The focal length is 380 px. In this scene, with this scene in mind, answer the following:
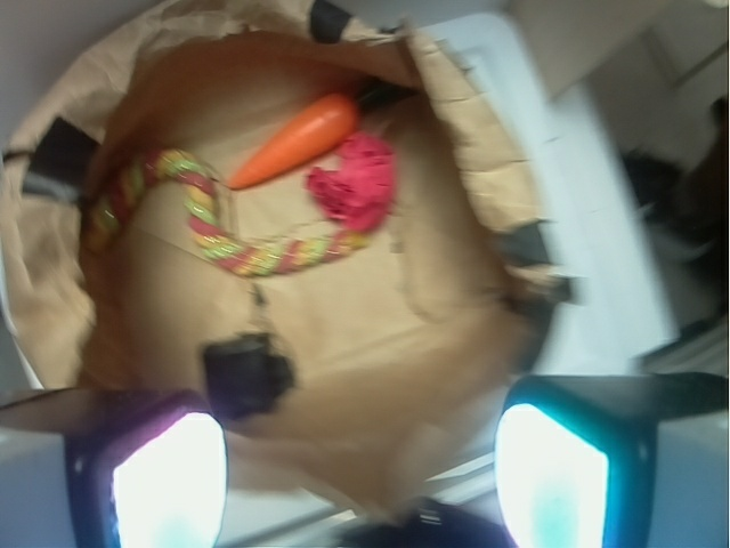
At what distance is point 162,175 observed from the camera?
0.782ft

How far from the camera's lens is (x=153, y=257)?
0.247 metres

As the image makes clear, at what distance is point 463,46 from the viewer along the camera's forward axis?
0.254 meters

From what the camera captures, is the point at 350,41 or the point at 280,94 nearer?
the point at 350,41

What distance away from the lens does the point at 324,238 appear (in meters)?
0.245

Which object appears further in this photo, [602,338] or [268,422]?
[602,338]

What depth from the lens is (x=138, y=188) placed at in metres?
0.237

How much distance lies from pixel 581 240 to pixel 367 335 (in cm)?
16.7

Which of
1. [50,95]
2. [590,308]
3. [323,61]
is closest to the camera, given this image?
[50,95]

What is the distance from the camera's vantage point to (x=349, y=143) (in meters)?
0.228

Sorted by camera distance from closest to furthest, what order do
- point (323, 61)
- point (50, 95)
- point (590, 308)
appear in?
point (50, 95) < point (323, 61) < point (590, 308)

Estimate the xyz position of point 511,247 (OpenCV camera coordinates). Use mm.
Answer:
(69, -13, 156)

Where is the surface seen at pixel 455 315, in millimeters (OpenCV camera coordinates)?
(73, 24, 253)

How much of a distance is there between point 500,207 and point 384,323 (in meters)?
0.120

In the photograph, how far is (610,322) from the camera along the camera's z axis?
26.3 cm

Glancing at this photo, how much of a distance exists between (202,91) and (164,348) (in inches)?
6.55

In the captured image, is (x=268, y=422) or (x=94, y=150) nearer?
(x=94, y=150)

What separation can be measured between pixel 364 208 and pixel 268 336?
105 mm

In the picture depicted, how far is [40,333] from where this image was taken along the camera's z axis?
0.154 meters

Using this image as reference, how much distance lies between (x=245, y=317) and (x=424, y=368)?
0.122m

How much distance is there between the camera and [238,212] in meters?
0.252

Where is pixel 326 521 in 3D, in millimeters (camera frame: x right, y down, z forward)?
(-14, 169, 255)

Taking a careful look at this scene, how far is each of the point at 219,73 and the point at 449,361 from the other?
0.743 ft
